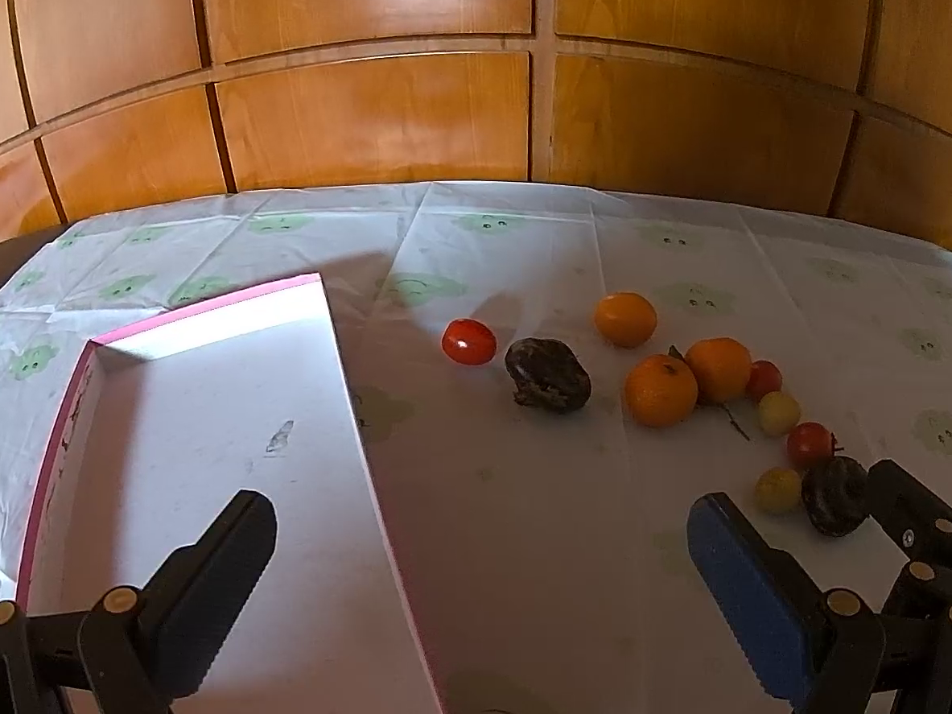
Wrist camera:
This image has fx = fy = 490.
Which way should a virtual pan shift the view, right or left, so that the yellowish fruit at x=776, y=410 drifts toward the edge?
left
Suppose the pale yellow fruit at x=776, y=489 and the red tomato at x=468, y=340 swapped positions. From the camera's view, which side of the red tomato at x=468, y=340 would the pale yellow fruit at x=776, y=489 sit on, right or left?
left
To pass between the yellowish fruit at x=776, y=410 and the red tomato at x=468, y=340 without going around either, which side of the red tomato at x=468, y=340 should the fingers skim past, left or right?
right
Which thirds line could the pale yellow fruit at x=776, y=489 reach without crossing the centre of the frame: left or right?
right
